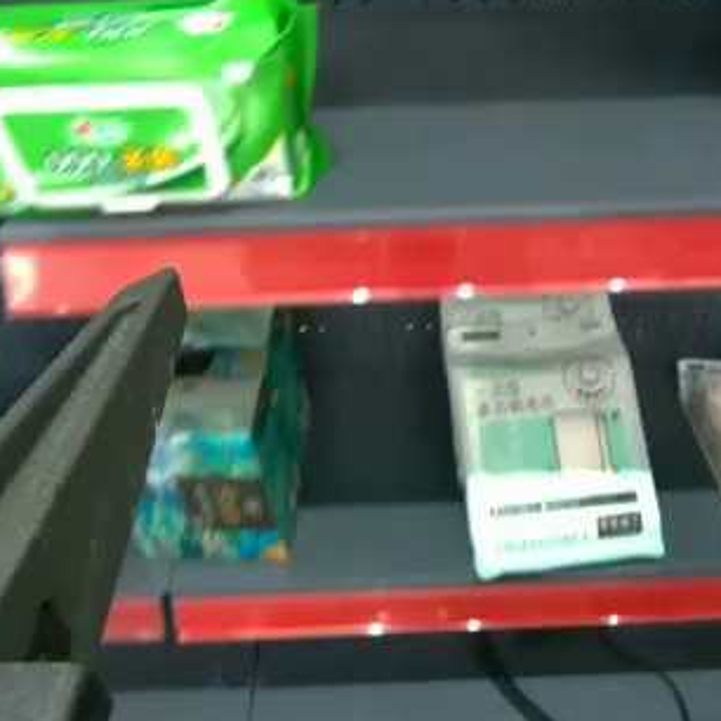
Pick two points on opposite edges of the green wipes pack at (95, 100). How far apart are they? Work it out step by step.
Actual span ≈ 11.6 cm
Opposite edges: (87, 2), (106, 214)
Span in the image = √((106 − 87)² + (214 − 2)²) = 213 px
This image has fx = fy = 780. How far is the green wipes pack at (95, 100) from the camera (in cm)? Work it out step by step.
Depth = focal length × actual span / span in the image = 780 × 11.6 / 213 = 42.5 cm
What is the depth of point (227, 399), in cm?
65.4
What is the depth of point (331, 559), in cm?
76.3
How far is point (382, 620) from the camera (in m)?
0.752
